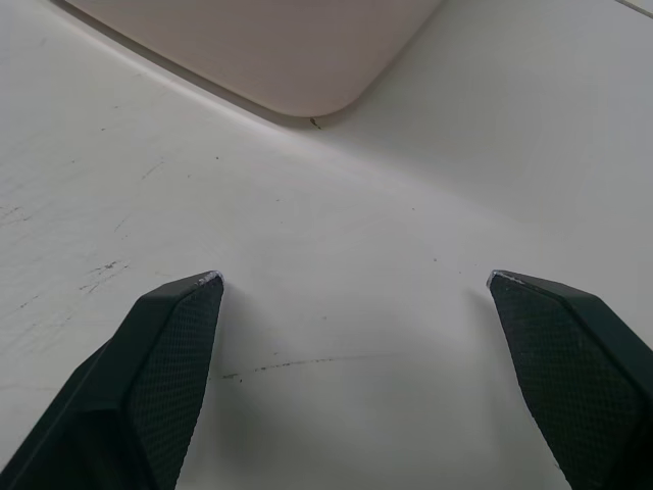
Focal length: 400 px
Prompt: Estimate the camera's range to pixel (33, 212).
[A] 11.2 cm
[B] 5.9 cm
Response: [A] 11.2 cm

Prompt: Estimate the camera's range to pixel (424, 229).
[A] 24.9 cm
[B] 12.2 cm
Response: [B] 12.2 cm

Prompt: Estimate the camera's range to pixel (205, 137).
[A] 13.0 cm
[B] 4.8 cm
[C] 7.9 cm
[D] 2.9 cm
Response: [A] 13.0 cm

Prompt: Estimate the camera's range to pixel (481, 332).
[A] 10.8 cm
[B] 7.2 cm
Response: [A] 10.8 cm

Prompt: Estimate the camera's range to pixel (420, 225).
[A] 12.4 cm
[B] 18.5 cm
[C] 5.6 cm
[D] 8.3 cm
Response: [A] 12.4 cm

Prompt: Estimate the camera's range to pixel (304, 271).
[A] 23.9 cm
[B] 11.1 cm
[C] 5.1 cm
[D] 2.4 cm
Response: [B] 11.1 cm

Prompt: Quick check: how far is pixel (348, 351) from pixel (304, 271), in centimeters?
Response: 2.5 cm

Prompt: Report the point-to-point distance between pixel (420, 225) and pixel (33, 212).
[A] 4.0 cm
[B] 6.8 cm
[C] 11.3 cm
[D] 19.0 cm
Response: [C] 11.3 cm

